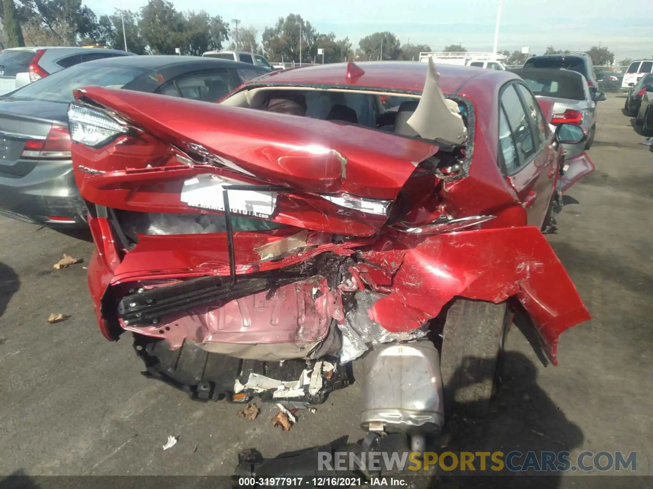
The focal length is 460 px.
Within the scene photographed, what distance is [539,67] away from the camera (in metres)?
11.4

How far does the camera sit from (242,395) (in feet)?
8.14

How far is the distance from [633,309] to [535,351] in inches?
44.4

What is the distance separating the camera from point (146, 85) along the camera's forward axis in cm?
446

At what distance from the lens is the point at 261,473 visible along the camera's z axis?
6.52 feet

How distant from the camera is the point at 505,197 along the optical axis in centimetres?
213

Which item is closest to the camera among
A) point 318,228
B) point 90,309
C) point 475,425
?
point 318,228

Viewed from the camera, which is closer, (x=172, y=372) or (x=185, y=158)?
(x=185, y=158)

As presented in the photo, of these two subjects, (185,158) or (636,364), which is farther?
(636,364)

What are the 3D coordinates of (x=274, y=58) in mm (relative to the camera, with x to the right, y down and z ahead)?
(-5588, -20097, 49469)

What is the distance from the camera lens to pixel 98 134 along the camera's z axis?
1.93m

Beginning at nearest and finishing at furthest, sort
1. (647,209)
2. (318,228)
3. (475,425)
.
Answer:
1. (318,228)
2. (475,425)
3. (647,209)

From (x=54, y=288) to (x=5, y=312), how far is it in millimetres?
386

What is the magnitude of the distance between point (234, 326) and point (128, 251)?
24.9 inches

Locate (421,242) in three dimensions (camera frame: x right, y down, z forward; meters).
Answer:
(0.44, -0.01, 2.10)

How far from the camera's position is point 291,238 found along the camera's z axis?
2113 mm

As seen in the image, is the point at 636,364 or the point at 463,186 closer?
the point at 463,186

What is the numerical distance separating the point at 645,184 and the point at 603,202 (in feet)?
5.72

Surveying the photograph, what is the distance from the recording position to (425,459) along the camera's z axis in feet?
7.04

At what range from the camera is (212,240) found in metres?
2.11

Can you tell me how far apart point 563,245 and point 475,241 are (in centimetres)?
322

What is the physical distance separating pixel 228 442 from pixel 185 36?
140 feet

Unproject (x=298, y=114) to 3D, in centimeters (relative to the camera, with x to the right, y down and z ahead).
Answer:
(-18, -86, 303)
